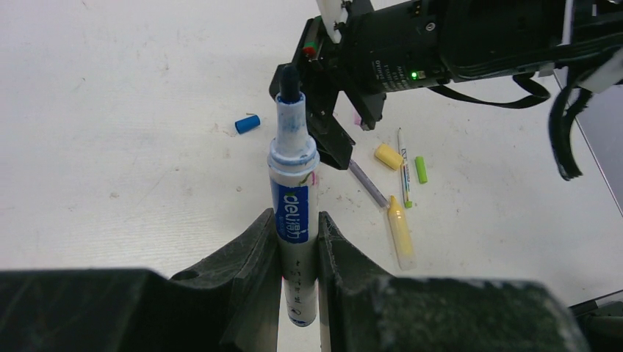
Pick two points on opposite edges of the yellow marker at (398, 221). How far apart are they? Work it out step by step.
True size: about 10.3 cm
Edge pixels: (392, 195), (409, 269)
Size in pixels = sqrt((409 - 392)^2 + (269 - 195)^2) = 76 px
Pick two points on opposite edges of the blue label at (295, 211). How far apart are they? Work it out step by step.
True size: about 1.0 cm
Edge pixels: (275, 211), (308, 211)
Size in pixels = 308 - 275 = 33 px
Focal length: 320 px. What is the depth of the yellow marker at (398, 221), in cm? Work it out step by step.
Distance from the camera = focal length * true size / size in pixels = 320 * 10.3 / 76 = 43.4 cm
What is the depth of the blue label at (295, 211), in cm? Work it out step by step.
Distance from the camera = focal length * true size / size in pixels = 320 * 1.0 / 33 = 9.7 cm
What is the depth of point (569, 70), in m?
0.153
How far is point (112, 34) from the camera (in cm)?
41.2
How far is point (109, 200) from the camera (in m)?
0.347
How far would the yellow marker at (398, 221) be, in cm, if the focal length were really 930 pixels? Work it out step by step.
Distance from the camera = focal length * true size / size in pixels = 930 * 10.3 / 76 = 126.0 cm
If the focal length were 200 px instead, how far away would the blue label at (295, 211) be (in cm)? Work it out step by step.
Distance from the camera = focal length * true size / size in pixels = 200 * 1.0 / 33 = 6.1 cm
